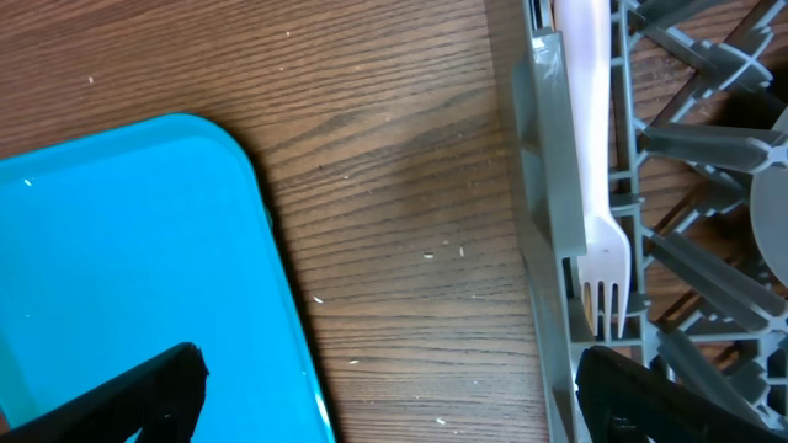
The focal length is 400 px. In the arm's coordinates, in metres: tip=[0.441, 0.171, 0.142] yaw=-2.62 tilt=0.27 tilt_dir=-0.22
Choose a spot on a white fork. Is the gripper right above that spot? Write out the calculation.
White fork: at (606, 259)
Going straight down, the gripper lands at: (441, 219)
Error right in the picture ≈ 0.078 m
Error up in the picture ≈ -0.005 m
Picture right, in the arm's axes = (cos(yaw), sin(yaw)) = (cos(-2.62), sin(-2.62)) = (-0.867, -0.498)
Picture up, in the arm's axes = (-sin(yaw), cos(yaw)) = (0.498, -0.867)
Move = error right × picture right + error up × picture up = 0.078 × (-0.867, -0.498) + (-0.005) × (0.498, -0.867) = (-0.070, -0.035) m
Goal = tip + move = (0.441, 0.171) + (-0.070, -0.035) = (0.371, 0.136) m
Length of the move = √((-0.070)² + (-0.035)²) = 0.078 m
Lined up (within 0.02 m)? 0.078 ≥ 0.02, so no
